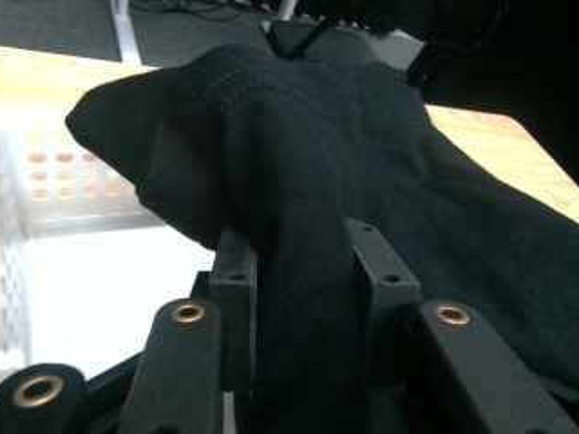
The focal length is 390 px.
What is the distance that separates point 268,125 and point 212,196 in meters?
0.03

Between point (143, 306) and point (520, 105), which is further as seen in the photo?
point (520, 105)

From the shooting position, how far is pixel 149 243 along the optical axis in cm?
27.3

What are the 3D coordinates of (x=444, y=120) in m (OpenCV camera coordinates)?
(0.222, -0.140, 0.586)

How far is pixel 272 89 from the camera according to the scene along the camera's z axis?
9.7cm

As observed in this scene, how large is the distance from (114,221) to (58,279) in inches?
2.23

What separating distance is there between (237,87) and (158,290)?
0.20 metres

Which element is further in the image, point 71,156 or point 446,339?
point 71,156

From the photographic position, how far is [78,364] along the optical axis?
210mm

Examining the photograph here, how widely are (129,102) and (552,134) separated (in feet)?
4.78

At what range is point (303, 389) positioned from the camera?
74 millimetres

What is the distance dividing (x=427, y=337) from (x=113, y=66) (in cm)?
40.4

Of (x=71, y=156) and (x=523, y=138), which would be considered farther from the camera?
(x=523, y=138)

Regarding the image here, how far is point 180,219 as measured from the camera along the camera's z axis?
0.12 metres

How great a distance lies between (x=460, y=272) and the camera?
14.4 centimetres

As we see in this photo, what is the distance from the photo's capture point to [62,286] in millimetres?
231

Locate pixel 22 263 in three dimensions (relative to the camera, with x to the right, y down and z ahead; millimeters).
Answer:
(-159, 28, 220)

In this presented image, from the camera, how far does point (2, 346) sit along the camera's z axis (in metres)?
0.15

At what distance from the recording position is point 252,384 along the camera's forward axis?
0.242 feet

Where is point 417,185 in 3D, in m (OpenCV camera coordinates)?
(0.054, -0.014, 0.174)

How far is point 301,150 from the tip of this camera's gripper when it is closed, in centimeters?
3.2

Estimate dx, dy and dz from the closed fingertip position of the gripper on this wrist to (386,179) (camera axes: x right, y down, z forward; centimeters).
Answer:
(4.0, -2.2, 5.9)

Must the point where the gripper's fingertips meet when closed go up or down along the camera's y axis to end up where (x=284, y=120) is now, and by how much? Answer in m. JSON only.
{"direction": "up", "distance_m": 0.029}

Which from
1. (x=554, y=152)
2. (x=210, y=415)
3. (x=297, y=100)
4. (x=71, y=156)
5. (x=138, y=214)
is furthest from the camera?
(x=554, y=152)

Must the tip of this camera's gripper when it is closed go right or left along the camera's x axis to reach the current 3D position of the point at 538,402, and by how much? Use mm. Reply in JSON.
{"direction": "right", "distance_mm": 31}

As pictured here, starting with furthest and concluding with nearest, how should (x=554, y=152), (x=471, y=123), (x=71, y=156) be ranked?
(x=554, y=152)
(x=471, y=123)
(x=71, y=156)

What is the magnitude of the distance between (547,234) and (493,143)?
0.51 m
